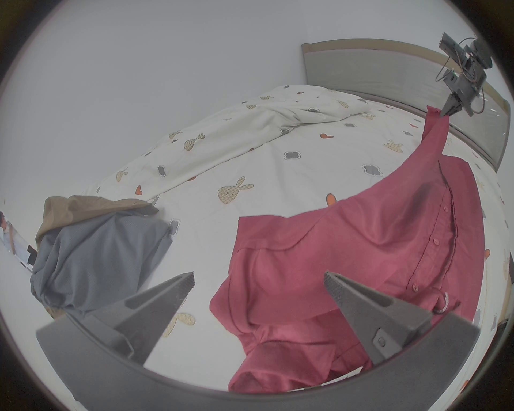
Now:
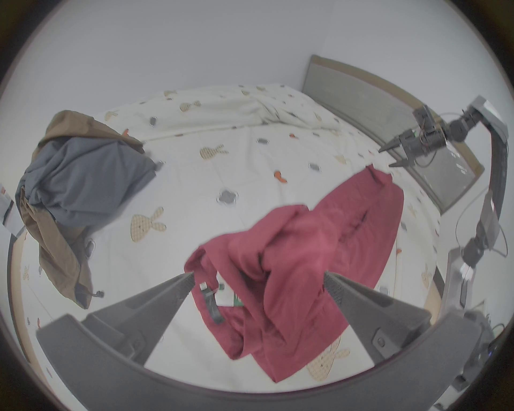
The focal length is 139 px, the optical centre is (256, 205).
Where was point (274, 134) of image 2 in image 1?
[302, 141]
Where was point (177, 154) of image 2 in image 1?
[193, 204]
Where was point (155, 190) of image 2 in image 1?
[174, 262]
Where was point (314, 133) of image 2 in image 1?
[346, 124]
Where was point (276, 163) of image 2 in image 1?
[320, 179]
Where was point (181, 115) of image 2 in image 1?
[188, 155]
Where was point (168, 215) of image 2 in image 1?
[194, 300]
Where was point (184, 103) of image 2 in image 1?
[188, 141]
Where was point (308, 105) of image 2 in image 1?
[324, 94]
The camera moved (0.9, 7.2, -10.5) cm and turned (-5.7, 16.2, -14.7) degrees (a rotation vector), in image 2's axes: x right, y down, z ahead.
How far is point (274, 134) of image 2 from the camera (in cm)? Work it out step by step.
Same point in image 1: (302, 141)
Lens distortion: too large to triangulate
Estimated depth ≈ 49.8 cm
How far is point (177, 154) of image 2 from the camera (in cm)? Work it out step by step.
Same point in image 1: (193, 204)
Lens distortion: too large to triangulate
Estimated depth ≈ 36.6 cm
